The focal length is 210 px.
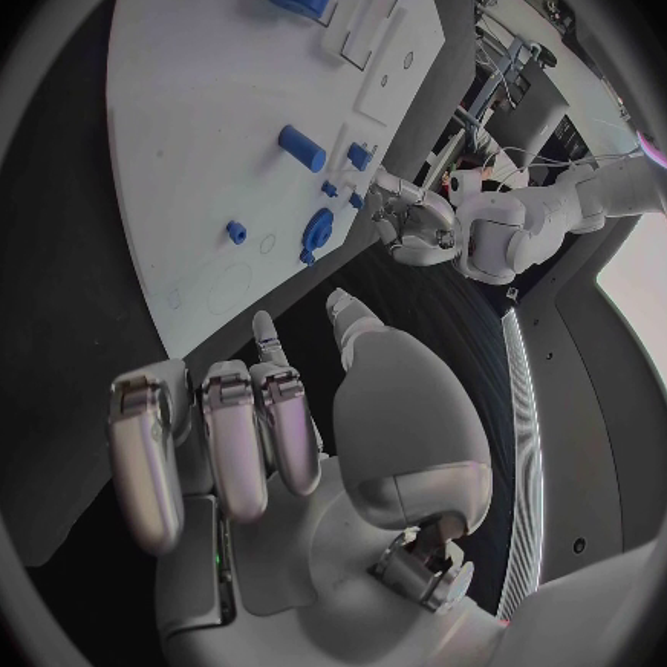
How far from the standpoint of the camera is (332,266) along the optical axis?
52.8 cm

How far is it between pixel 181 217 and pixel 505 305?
3.115 metres

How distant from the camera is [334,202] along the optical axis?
297 mm

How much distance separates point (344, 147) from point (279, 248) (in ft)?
0.432

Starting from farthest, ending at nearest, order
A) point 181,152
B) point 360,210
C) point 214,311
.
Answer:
point 360,210 → point 214,311 → point 181,152

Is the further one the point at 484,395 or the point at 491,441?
the point at 484,395

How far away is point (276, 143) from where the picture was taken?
13.0 centimetres

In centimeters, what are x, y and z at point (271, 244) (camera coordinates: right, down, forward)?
(-7.5, -8.8, 23.5)

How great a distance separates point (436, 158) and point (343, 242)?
151.7 cm

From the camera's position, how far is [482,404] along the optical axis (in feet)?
3.402

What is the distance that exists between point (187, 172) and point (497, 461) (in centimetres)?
145.6

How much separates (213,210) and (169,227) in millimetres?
34

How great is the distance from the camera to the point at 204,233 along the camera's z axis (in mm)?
129

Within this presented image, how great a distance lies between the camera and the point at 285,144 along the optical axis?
0.129m

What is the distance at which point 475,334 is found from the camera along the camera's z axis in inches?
55.95

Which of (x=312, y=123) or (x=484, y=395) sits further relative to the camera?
(x=484, y=395)

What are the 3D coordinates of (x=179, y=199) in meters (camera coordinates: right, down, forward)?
(-0.093, -0.067, 0.095)

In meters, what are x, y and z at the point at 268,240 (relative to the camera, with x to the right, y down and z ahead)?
(-0.076, -0.088, 0.226)

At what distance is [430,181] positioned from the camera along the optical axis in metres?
1.411

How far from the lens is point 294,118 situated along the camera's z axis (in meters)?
0.127

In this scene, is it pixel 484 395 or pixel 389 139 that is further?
pixel 484 395

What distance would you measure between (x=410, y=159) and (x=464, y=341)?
115.9 centimetres

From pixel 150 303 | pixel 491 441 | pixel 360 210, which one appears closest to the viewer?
pixel 150 303
